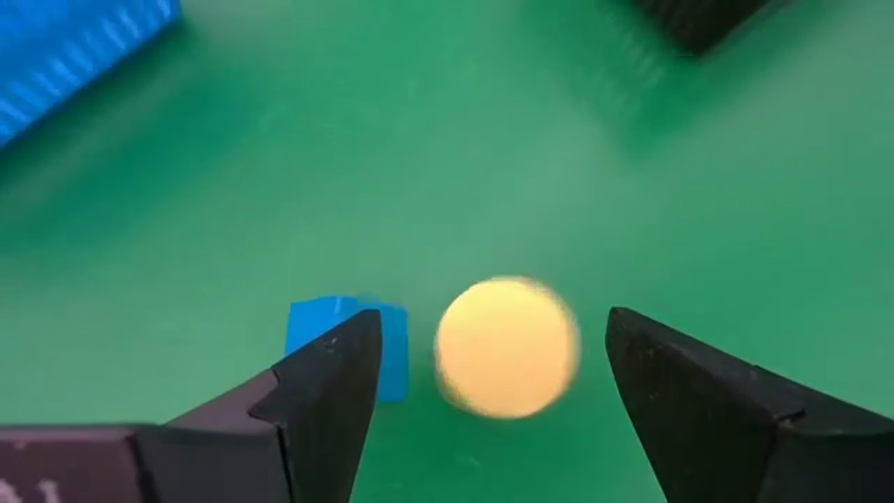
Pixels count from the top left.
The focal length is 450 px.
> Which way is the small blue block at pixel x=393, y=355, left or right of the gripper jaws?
left
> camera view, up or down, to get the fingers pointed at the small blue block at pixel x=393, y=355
down
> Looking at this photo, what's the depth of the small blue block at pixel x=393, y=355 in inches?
5.5 in
